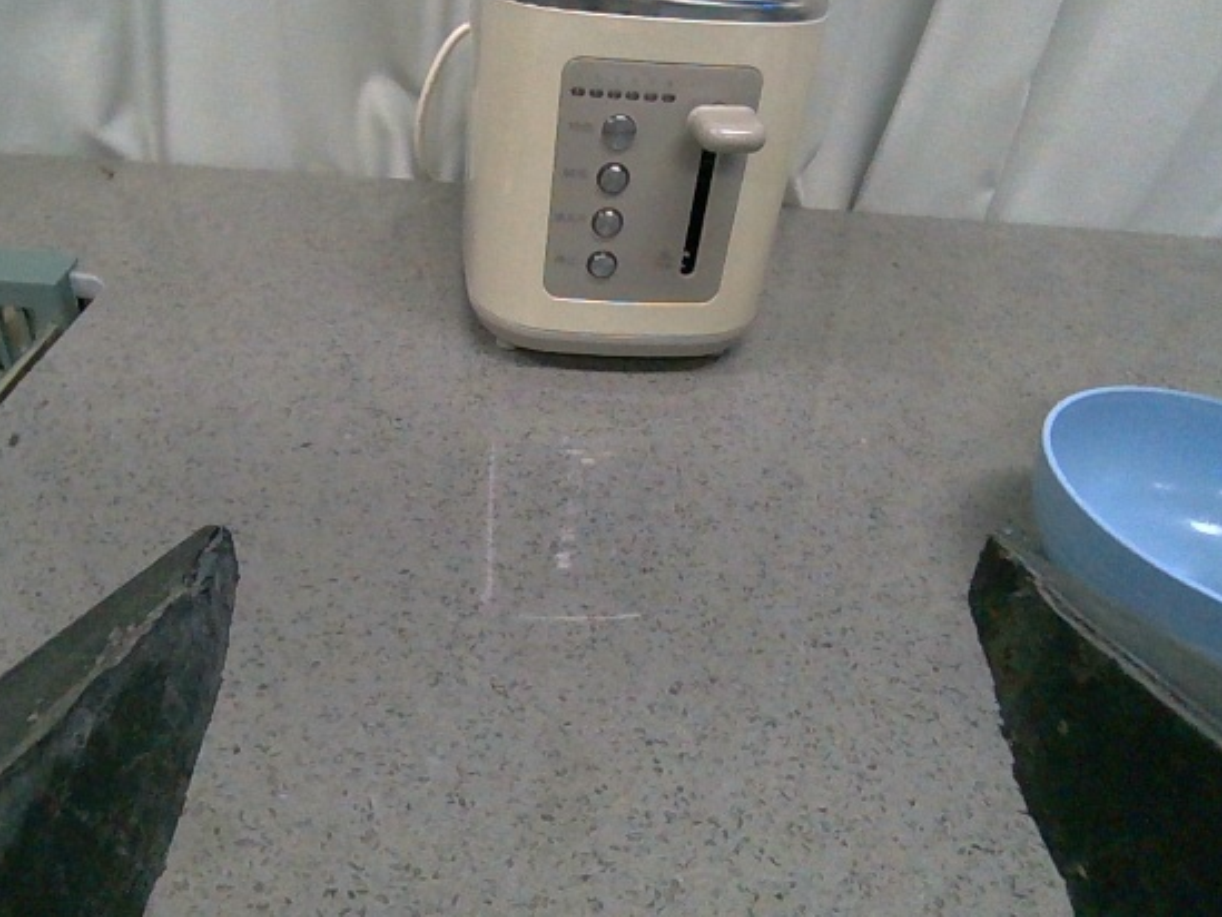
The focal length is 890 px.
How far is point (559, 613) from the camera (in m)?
0.33
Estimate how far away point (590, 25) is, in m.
0.37
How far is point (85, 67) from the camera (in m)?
0.65
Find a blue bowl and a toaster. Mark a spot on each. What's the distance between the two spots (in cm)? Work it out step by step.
Blue bowl: pixel (1129, 477), depth: about 38.0 cm
Toaster: pixel (644, 50), depth: about 37.5 cm
Offset in the image plane: about 27.8 cm
Depth offset = 38.0 - 37.5 = 0.5 cm
Total distance = sqrt(offset in the image plane^2 + depth offset^2) = sqrt(27.8^2 + 0.5^2) = 27.8 cm
